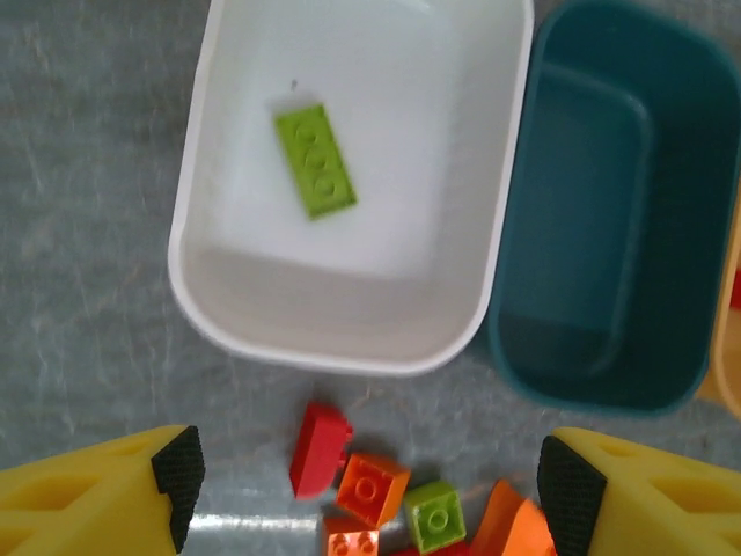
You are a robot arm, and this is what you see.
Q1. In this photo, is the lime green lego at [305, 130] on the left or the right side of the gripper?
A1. Left.

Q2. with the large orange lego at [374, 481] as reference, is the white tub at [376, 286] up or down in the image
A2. Up.

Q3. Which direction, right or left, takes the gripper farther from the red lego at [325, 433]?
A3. Right.

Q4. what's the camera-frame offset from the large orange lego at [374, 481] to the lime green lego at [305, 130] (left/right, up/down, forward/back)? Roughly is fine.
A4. Left 0.04 m, up 0.21 m, back 0.01 m.

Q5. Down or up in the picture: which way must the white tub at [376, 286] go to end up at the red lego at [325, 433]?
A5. Down.

